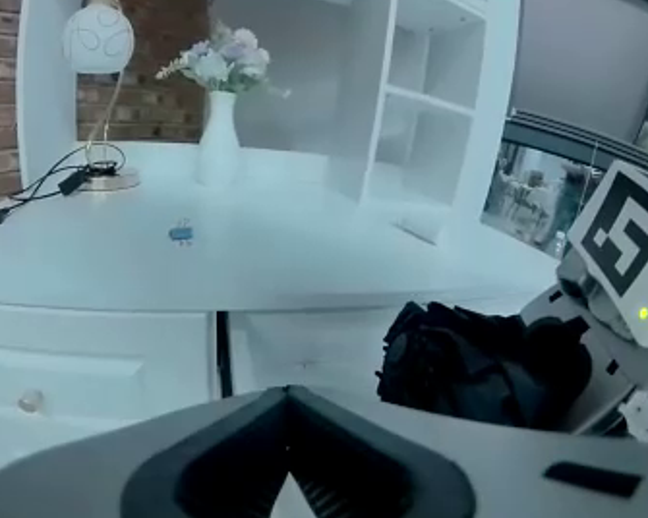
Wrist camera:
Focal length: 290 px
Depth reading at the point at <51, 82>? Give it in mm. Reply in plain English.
The distance between the lens and the point at <51, 82> is 386 millimeters.
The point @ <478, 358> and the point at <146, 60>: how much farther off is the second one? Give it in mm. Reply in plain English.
With the point @ <478, 358> set to zero depth, the point at <146, 60> sits at 592 millimeters.
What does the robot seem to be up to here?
Possibly approaching the desk to pick something up
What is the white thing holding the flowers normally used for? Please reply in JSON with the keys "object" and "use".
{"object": "vase", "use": "holding and displaying flowers"}
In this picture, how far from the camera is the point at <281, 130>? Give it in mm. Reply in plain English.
In camera coordinates, the point at <281, 130> has a depth of 1024 millimeters.
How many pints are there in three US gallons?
There are 24 US pints in three US gallons.
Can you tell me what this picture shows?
A gripper is in front of a white desk with shelves, which holds a lamp, a white vase of pale flowers and a small blue object, with a bundle of black material to the right.
